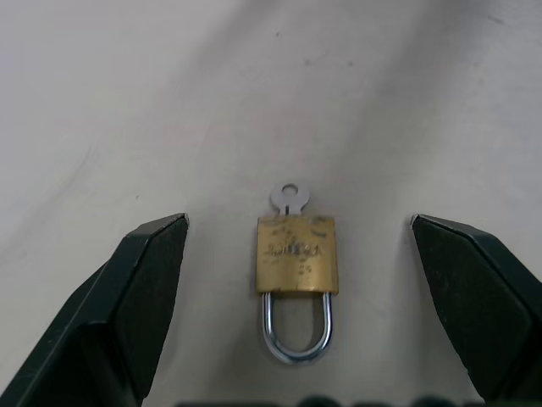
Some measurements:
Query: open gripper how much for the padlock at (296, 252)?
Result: 22 mm.
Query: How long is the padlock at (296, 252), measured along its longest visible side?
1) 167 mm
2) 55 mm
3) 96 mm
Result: 2)
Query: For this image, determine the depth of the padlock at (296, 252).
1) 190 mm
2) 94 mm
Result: 2)
